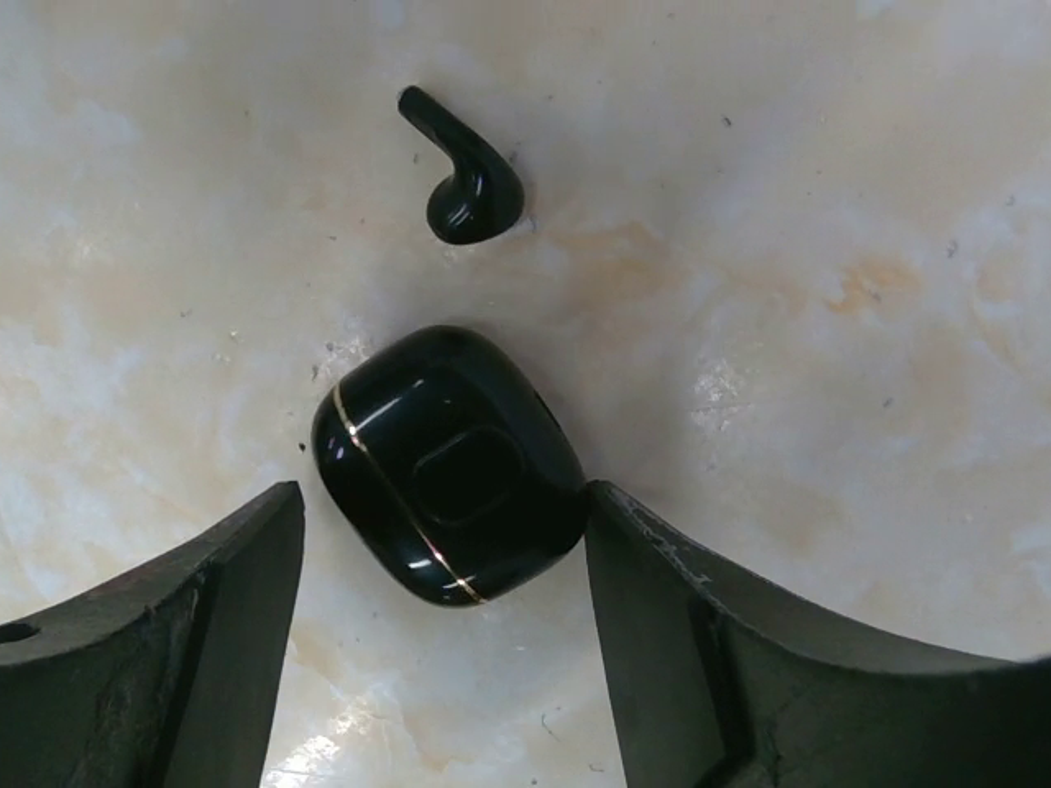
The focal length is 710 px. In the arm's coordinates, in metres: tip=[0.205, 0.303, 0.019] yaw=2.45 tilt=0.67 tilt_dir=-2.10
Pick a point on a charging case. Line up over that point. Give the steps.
Charging case: at (452, 463)
Going straight down, the gripper lands at: (443, 496)
Gap right in the image ≈ 0.004 m
Gap up in the image ≈ 0.014 m
Image right, in the arm's axes = (cos(yaw), sin(yaw)) = (cos(2.45), sin(2.45)) = (-0.770, 0.638)
Image up, in the arm's axes = (-sin(yaw), cos(yaw)) = (-0.638, -0.770)
Move = gap right · image right + gap up · image up = 0.004 · (-0.770, 0.638) + 0.014 · (-0.638, -0.770) = (-0.012, -0.008) m
Target = tip + move = (0.205, 0.303) + (-0.012, -0.008) = (0.193, 0.295) m
Length of the move = √((-0.012)² + (-0.008)²) = 0.014 m
Already lined up (within 0.02 m)? 0.014 < 0.02, so yes
